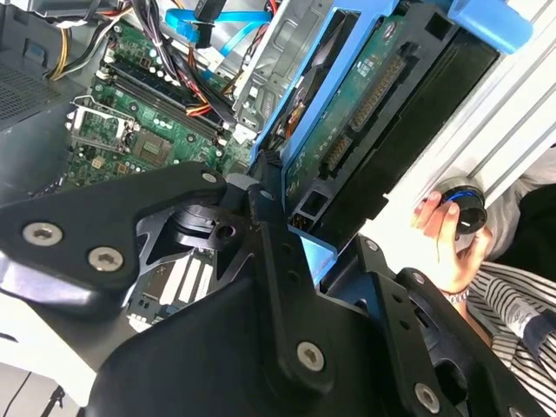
point-to-point distance the surface at (71, 177)–the disk at (347, 114): 0.467 m.
the disk at (347, 114) z-depth: 0.104 m.
true distance the surface at (357, 315) to the surface at (52, 175): 0.465 m.
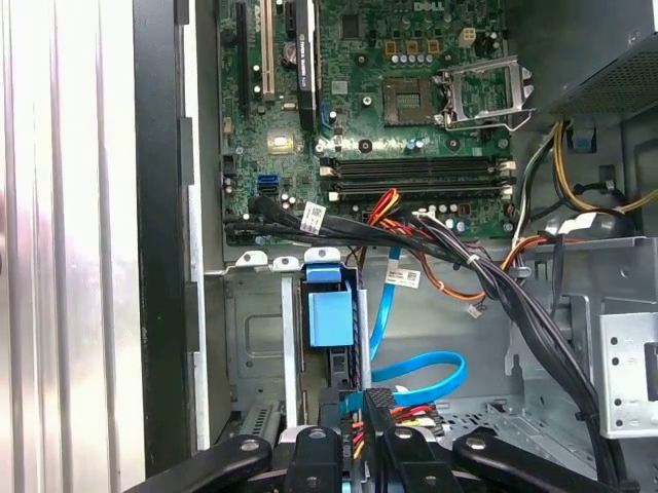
point-to-point distance the surface at (354, 262)–the disk at (329, 313): 0.098 m.
the motherboard at (411, 114) z-depth: 0.346 m.
true distance the motherboard at (411, 114) to the surface at (557, 190): 0.134 m.
